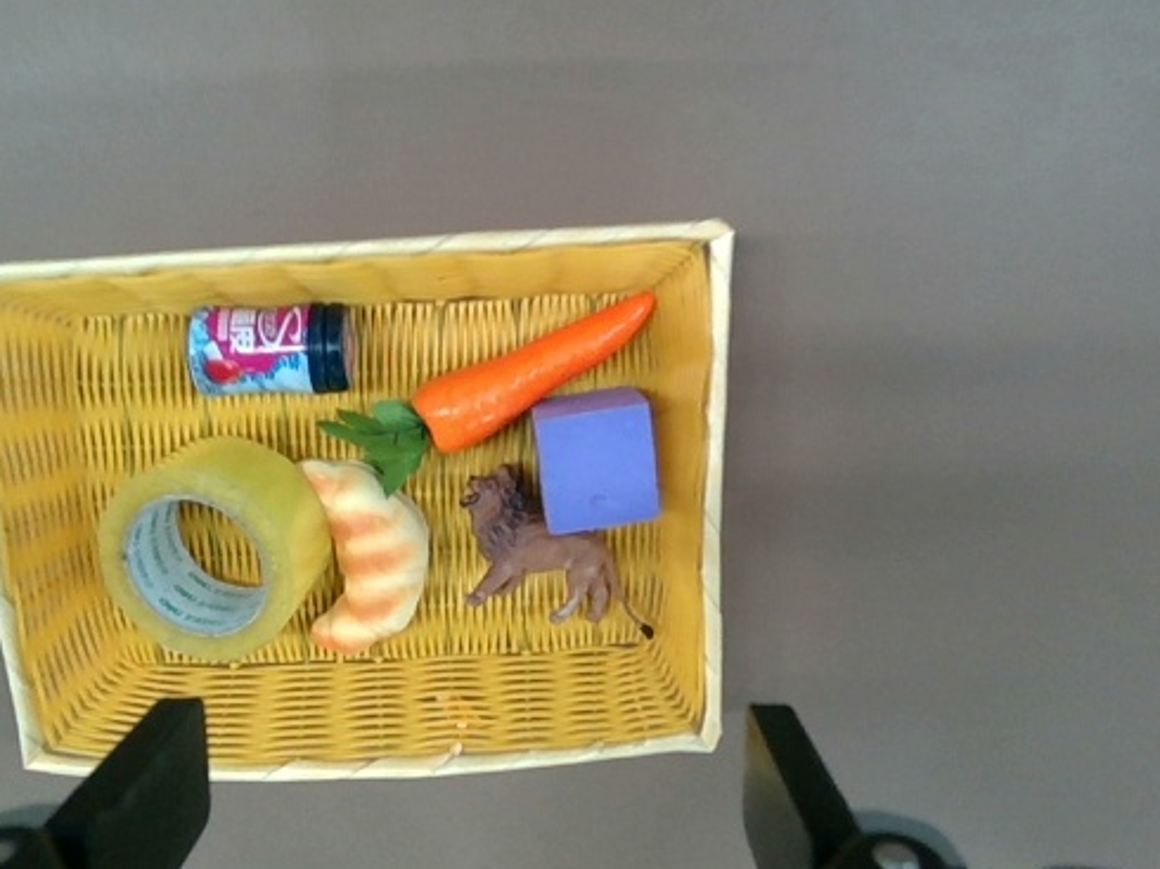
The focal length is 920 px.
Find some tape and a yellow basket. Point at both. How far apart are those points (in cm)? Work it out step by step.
Tape: at (211, 619), depth ≈ 49.5 cm
Yellow basket: at (74, 398), depth ≈ 51.1 cm
Difference across the image ≈ 14.5 cm
Depth difference = 51.1 - 49.5 = 1.6 cm
Straight-line distance = √(difference across the image² + depth difference²) = √(14.5² + 1.6²) = 14.6 cm
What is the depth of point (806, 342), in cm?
52.1
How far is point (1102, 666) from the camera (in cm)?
57.1
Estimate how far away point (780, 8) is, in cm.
48.1
